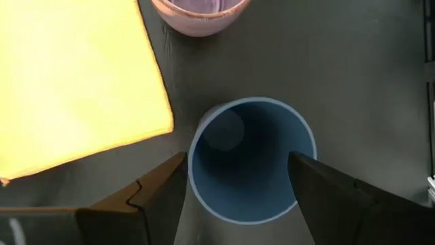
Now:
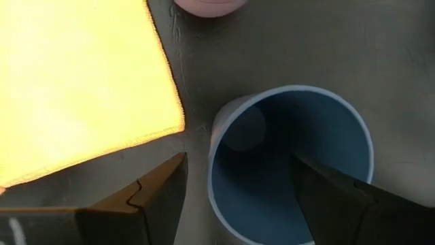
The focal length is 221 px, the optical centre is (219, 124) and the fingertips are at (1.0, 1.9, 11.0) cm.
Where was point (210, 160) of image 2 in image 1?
[190, 156]
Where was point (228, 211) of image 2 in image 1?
[209, 199]
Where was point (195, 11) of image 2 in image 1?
[185, 31]
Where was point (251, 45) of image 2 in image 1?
[232, 60]
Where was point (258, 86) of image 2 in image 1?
[237, 94]
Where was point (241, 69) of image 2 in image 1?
[223, 79]
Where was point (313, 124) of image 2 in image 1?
[278, 130]
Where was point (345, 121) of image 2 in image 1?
[299, 130]
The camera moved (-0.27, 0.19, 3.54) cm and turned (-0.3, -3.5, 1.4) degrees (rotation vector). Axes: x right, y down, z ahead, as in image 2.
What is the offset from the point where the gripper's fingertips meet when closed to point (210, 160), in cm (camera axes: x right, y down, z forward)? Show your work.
In image 1: (190, 156)
Lens distortion: small
Without the rotation = (190, 156) rotated by (0.3, 3.5, -1.4) degrees = (204, 155)
Disparity in x = 204 - 210 = -6 px, too small to triangulate
Depth ~ 9.8 cm
Right of the camera = (x - centre x) * depth / focal length = (210 - 219) * 9.8 / 221 = -0.4 cm
Down from the camera = (y - centre y) * depth / focal length = (160 - 124) * 9.8 / 221 = 1.6 cm
Offset = (right, down, depth) - fingertips = (-0.4, 1.6, 9.8) - (1.0, 1.9, 11.0) = (-1.4, -0.3, -1.2) cm
Would the fingertips close on that exact spot? yes
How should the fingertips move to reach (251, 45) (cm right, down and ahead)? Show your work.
In image 1: (232, 60)
Lens distortion: small
Without the rotation = (232, 60) rotated by (0.3, 3.5, -1.4) degrees = (244, 58)
Disparity in y = 58 - 45 = 13 px
Pixels from centre = 58 - 124 = -66 px
Depth = (focal length * move down - pixels from centre * move ahead) / disparity = (221 * 0.19 - (-66) * 3.54) / 13 = (41.99 - (-233.64)) / 13 = 275.63 / 13 = 21.2 cm
Right of the camera = (x - centre x) * depth / focal length = (251 - 219) * 21.2 / 221 = 3.1 cm
Down from the camera = (y - centre y) * depth / focal length = (45 - 124) * 21.2 / 221 = -7.6 cm
Offset = (right, down, depth) - fingertips = (3.1, -7.6, 21.2) - (1.0, 1.9, 11.0) = (2.1, -9.5, 10.2) cm
Would the fingertips close on that exact spot? no
